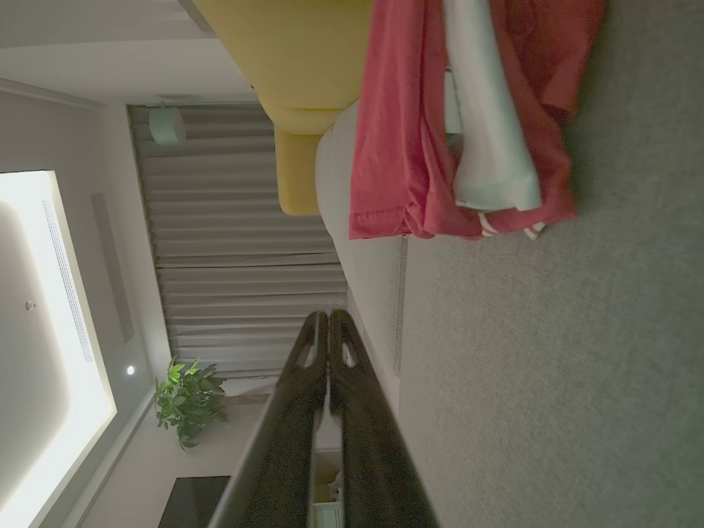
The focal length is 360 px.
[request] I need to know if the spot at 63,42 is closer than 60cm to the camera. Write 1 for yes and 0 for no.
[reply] 0
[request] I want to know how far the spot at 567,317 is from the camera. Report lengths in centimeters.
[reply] 15.5cm
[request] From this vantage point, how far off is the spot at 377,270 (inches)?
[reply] 26.1in
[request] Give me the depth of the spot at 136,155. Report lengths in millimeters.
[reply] 3367mm
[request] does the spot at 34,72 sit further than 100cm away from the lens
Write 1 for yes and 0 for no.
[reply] 1
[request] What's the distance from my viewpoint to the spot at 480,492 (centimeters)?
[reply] 21.7cm
